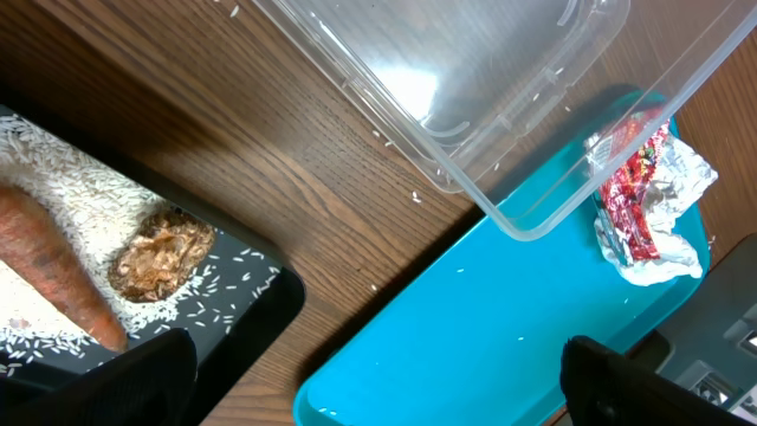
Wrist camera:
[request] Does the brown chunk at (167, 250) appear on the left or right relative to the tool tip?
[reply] left
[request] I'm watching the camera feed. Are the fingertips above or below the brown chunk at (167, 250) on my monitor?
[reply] below
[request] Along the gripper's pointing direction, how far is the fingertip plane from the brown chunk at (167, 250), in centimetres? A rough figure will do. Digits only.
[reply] 12
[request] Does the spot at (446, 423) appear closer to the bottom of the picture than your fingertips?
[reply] yes
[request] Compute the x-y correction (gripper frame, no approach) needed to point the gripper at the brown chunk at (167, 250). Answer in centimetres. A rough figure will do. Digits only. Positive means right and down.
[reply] -12, 4
